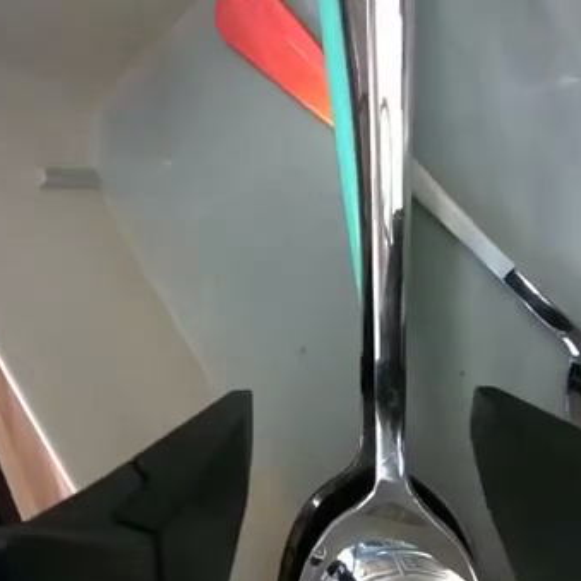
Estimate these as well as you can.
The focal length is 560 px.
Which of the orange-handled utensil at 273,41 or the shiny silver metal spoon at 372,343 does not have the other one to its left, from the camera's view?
The orange-handled utensil
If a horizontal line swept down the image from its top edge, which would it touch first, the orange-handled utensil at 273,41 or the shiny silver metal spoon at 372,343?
The orange-handled utensil
